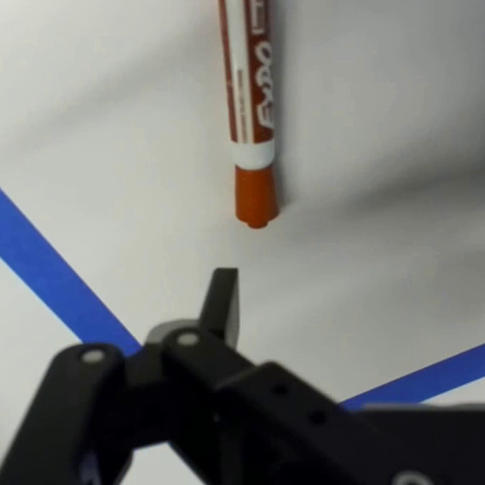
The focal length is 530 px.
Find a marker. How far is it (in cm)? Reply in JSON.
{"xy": [243, 144], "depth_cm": 20.8}
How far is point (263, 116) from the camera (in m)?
0.20
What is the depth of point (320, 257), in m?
0.25
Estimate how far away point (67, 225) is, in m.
0.23
